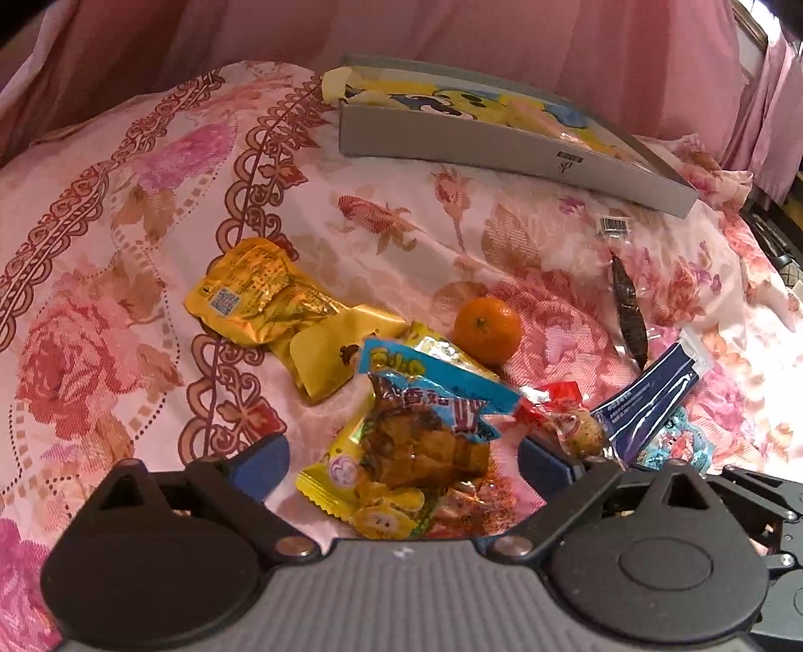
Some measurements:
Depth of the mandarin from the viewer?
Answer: Depth: 0.189 meters.
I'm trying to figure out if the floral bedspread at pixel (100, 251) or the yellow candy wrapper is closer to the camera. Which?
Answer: It's the yellow candy wrapper.
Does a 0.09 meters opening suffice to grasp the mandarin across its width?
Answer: yes
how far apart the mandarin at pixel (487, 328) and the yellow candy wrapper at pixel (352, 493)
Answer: Roughly 0.107 meters.
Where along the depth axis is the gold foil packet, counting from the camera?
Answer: 0.179 meters from the camera.
